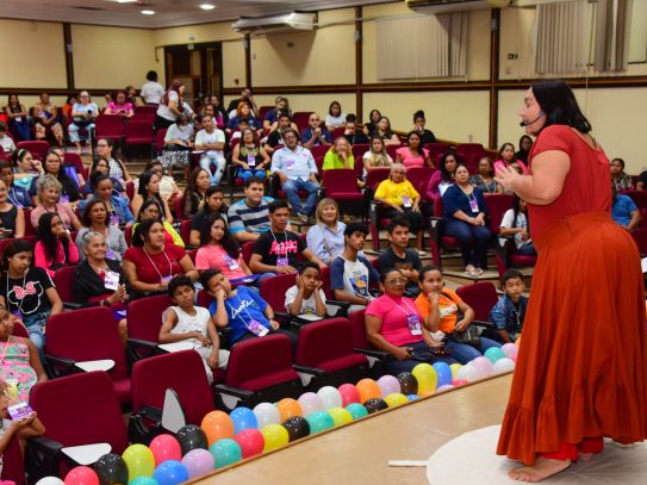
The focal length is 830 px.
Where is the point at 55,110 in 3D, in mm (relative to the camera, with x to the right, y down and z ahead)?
(-4141, -2045, 13189)

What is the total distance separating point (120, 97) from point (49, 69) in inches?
161

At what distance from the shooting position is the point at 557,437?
2607mm

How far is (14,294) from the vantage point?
4.62 metres

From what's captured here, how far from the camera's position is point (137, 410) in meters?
3.72

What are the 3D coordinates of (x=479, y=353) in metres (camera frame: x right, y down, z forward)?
(0.88, 0.63, 4.66)

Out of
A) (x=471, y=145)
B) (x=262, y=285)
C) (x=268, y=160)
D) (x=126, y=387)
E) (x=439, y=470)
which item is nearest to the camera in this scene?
(x=439, y=470)

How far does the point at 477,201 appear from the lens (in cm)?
737

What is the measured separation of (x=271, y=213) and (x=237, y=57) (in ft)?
35.3

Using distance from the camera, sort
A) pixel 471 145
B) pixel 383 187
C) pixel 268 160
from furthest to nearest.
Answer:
pixel 471 145
pixel 268 160
pixel 383 187

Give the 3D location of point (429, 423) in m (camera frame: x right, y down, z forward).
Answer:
(0.44, 0.75, 3.40)

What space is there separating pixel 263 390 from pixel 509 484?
1.57 metres

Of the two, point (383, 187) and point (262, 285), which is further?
point (383, 187)

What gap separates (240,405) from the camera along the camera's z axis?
4.01 meters

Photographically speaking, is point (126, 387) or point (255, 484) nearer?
point (255, 484)

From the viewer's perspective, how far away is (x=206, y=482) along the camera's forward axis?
9.91ft

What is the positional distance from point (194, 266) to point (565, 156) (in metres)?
3.42

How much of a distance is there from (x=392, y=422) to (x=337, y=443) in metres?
0.30

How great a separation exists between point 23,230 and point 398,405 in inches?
137

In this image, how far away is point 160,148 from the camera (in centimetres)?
1098

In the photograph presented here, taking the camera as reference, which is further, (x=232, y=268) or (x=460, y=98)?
(x=460, y=98)

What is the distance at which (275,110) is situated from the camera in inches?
497

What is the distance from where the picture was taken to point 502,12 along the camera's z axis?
1145cm
